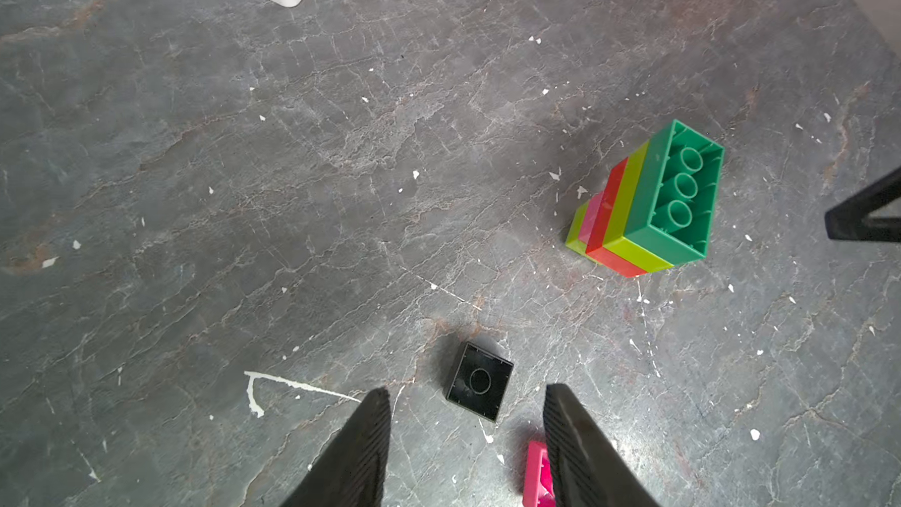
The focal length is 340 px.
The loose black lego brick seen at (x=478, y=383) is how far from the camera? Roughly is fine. 20 centimetres
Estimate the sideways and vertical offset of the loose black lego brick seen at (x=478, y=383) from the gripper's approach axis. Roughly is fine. Right 1 centimetre; down 8 centimetres
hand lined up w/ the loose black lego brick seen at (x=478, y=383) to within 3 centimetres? Nope
